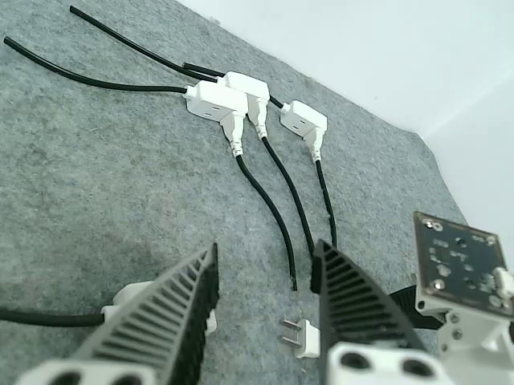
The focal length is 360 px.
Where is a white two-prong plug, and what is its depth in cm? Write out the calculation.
Position in the image: (306, 344)
Edge pixels: (299, 322), (301, 358)
Size in the image = sqrt((301 - 299)^2 + (358 - 322)^2) = 36 px
Physical size ≈ 2.5 cm
Distance from the camera = focal length * physical size / size in the image = 360 * 2.5 / 36 = 25.0 cm
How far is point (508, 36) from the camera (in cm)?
58.6
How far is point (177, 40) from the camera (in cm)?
37.7
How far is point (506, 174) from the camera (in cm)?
62.4
